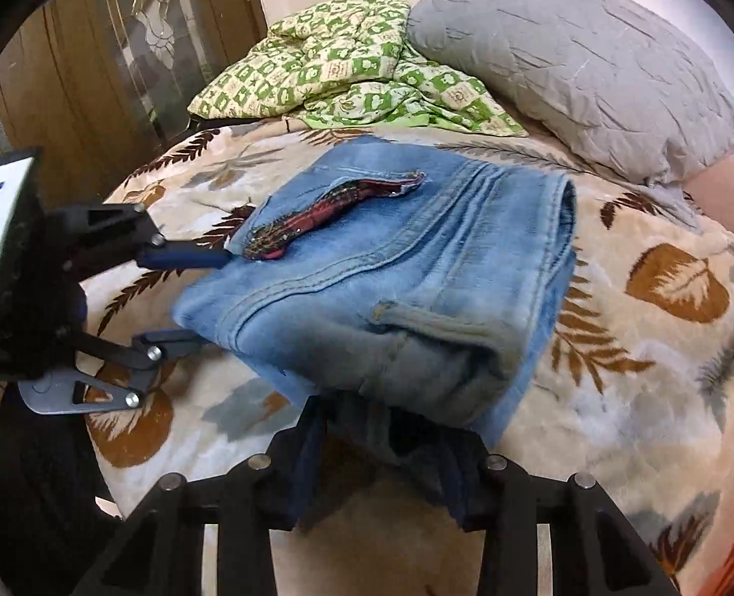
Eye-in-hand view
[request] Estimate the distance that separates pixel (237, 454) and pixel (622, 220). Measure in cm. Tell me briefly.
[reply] Approximately 39.6 cm.
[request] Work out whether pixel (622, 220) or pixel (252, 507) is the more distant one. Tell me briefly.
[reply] I think pixel (622, 220).
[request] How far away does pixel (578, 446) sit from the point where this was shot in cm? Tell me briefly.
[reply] 12.3 cm.
